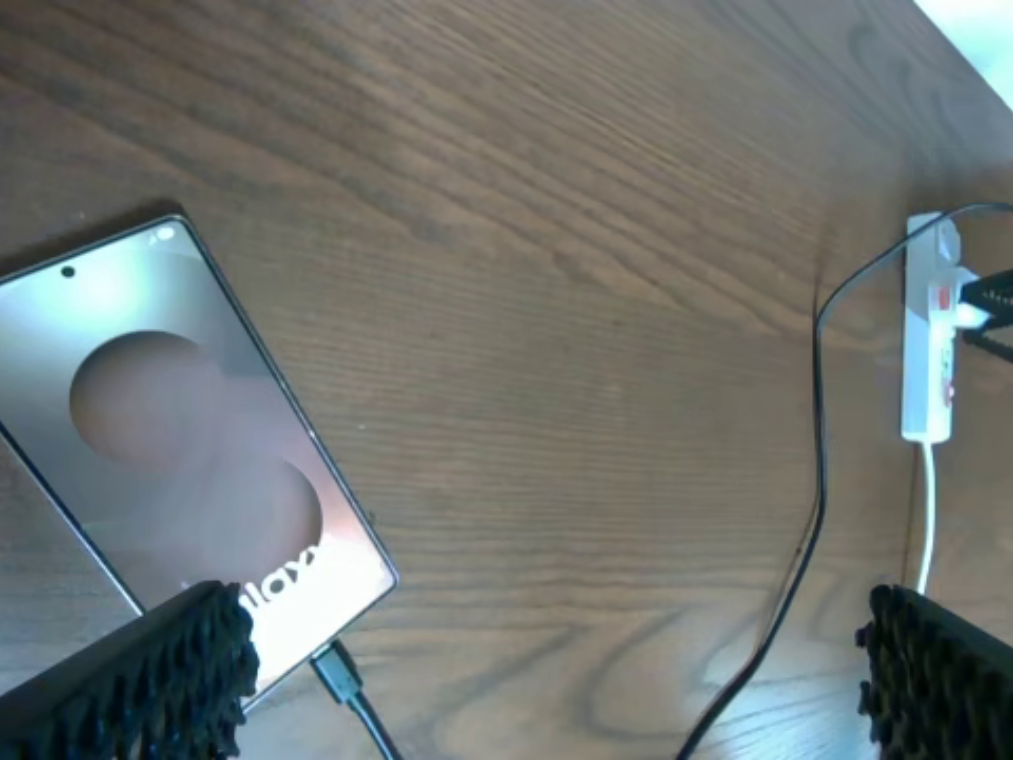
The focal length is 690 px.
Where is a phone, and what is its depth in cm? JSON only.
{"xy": [102, 351], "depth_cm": 21.5}
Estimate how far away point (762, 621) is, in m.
0.47
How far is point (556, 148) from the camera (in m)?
0.35
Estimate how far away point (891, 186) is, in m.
0.61
